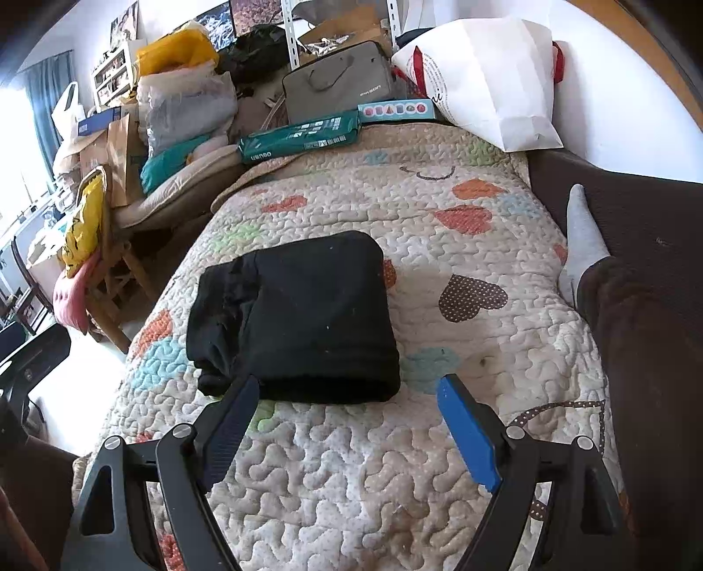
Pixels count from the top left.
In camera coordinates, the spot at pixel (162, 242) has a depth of one hundred twenty-three centimetres.
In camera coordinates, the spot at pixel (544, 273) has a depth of twenty-eight centimetres.
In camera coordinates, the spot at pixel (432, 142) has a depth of fifty-five centimetres.
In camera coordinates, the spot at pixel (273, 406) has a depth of twenty-two centimetres.
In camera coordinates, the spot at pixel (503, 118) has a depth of thirty-eight centimetres.
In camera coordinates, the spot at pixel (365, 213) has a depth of forty-one centimetres.
